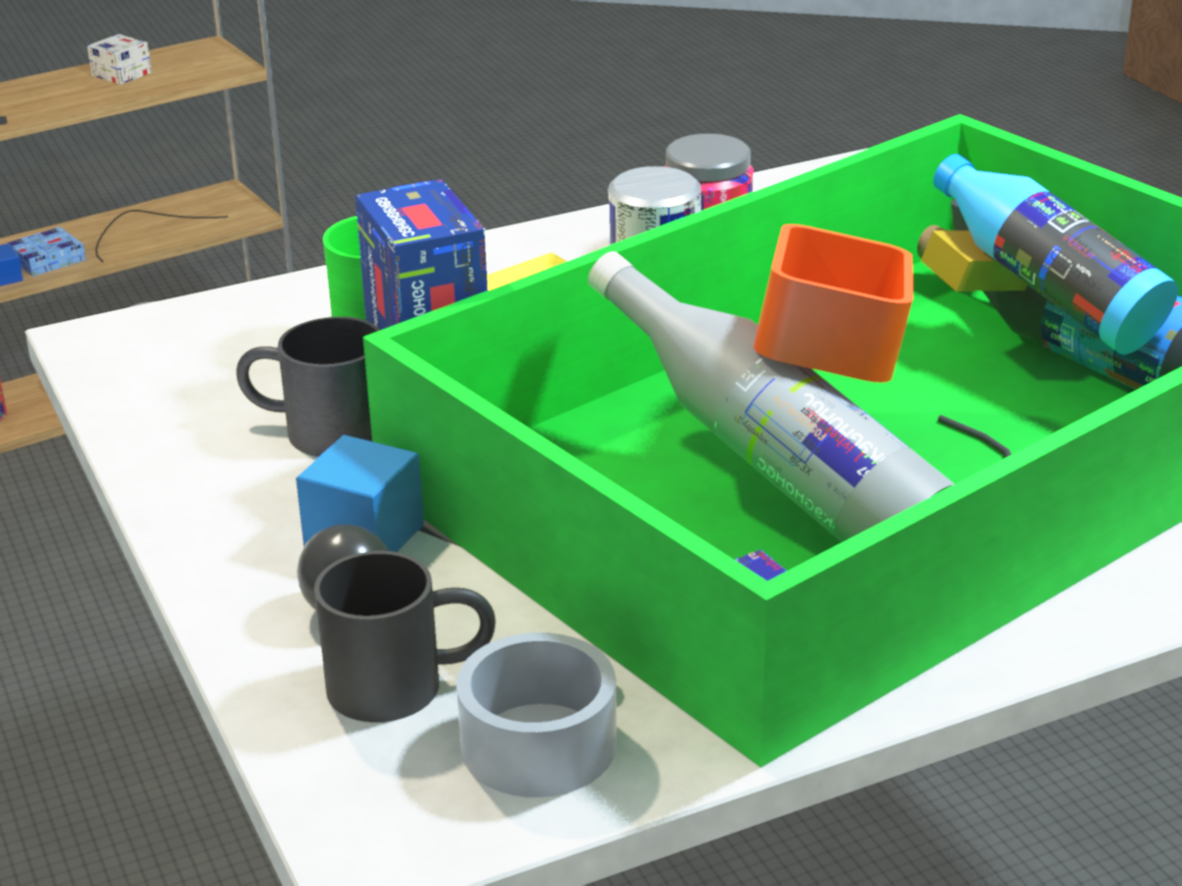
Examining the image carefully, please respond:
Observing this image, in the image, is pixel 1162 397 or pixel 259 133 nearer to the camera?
pixel 1162 397

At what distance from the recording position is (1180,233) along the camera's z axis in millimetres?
1517

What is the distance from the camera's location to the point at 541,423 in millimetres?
1479

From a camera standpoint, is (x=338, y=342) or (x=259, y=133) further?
(x=259, y=133)

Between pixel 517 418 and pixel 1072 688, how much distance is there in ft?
1.51

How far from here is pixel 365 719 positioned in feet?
3.91

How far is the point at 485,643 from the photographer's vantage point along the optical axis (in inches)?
47.51

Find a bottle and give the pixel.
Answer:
(1061,254)

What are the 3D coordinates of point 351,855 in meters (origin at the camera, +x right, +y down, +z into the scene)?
(-0.132, 0.228, 1.094)

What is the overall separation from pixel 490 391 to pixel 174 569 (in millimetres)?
261

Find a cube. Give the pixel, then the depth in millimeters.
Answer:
(362, 491), 1299 millimeters

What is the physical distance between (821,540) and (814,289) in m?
0.17

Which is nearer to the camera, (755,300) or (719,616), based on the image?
(719,616)

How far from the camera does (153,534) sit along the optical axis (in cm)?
136.9

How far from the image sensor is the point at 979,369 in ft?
5.04

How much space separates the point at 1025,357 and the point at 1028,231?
14.1 cm

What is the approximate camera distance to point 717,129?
388.7cm

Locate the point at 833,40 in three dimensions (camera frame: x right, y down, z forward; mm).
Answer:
(526, -872, 4296)

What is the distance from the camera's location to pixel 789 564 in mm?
1317
